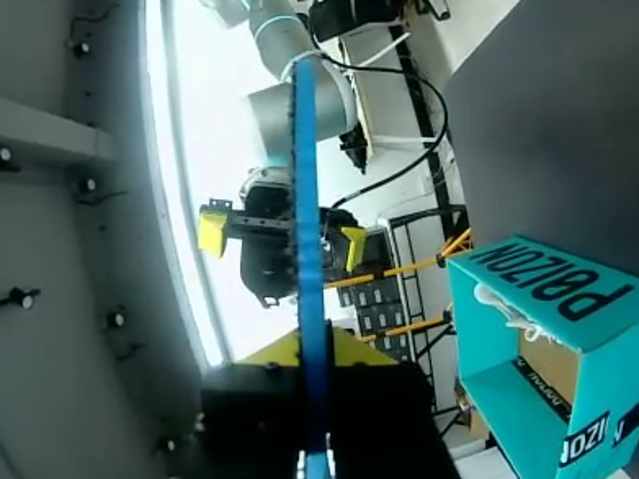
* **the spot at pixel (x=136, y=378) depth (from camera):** 2.97 meters.
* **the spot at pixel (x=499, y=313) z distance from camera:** 0.63 meters.
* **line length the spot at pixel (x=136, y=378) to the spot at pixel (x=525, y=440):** 3.55 meters.
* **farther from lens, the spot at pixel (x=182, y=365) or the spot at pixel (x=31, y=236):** The spot at pixel (x=182, y=365).
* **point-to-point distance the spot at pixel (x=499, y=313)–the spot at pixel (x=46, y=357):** 2.94 meters.
